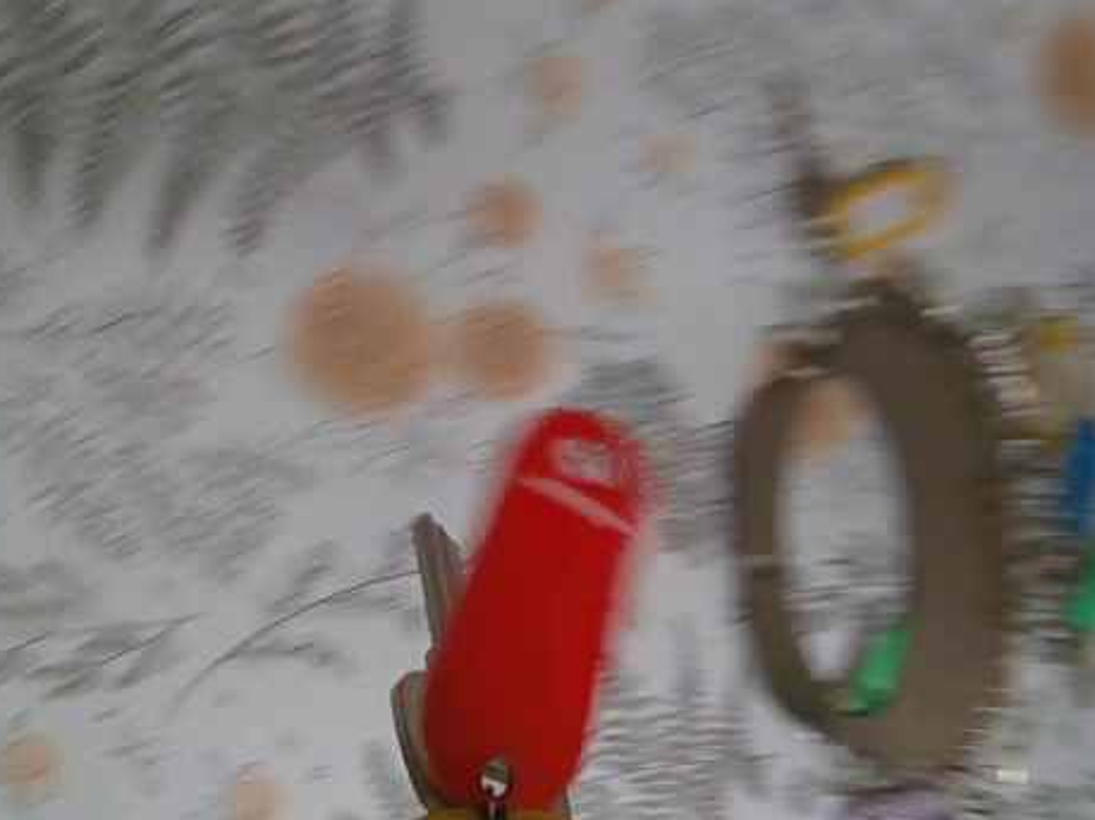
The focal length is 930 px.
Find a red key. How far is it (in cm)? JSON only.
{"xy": [539, 613], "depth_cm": 9.9}
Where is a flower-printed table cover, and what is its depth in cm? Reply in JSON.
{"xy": [144, 271], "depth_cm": 24.0}
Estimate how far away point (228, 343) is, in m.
0.248
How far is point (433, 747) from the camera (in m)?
0.100
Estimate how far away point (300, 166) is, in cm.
25.2
